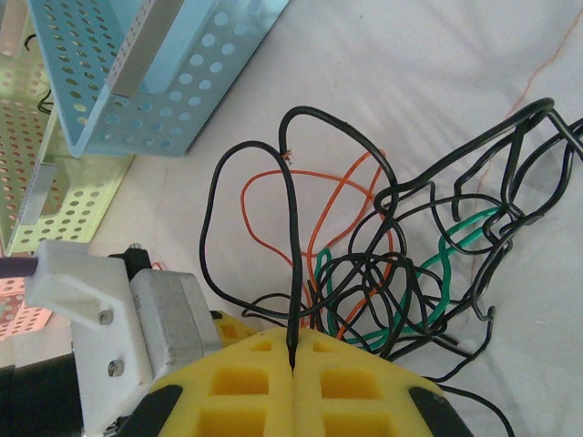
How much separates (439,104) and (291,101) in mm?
92

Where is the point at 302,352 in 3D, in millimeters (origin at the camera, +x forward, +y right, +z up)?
(76, 3, -29)

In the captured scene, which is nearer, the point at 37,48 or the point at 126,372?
the point at 126,372

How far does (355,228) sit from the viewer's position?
0.629 feet

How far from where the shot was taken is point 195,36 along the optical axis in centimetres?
20.4

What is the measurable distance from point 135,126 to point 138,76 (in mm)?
45

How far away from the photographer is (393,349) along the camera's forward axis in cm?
17.5

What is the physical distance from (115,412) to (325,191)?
14.2cm

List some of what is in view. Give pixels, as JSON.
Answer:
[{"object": "black wire", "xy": [294, 273]}]

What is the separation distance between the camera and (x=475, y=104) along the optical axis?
0.15m

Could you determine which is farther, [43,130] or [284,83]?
[43,130]

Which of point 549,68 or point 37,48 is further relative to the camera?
point 37,48

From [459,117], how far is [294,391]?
143 mm

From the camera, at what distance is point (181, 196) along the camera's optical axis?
0.987 feet

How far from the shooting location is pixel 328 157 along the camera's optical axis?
204mm

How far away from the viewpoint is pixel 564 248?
0.437ft

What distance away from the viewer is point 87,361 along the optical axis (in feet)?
0.44

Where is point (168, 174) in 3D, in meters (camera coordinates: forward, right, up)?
(0.315, -0.107, 0.039)
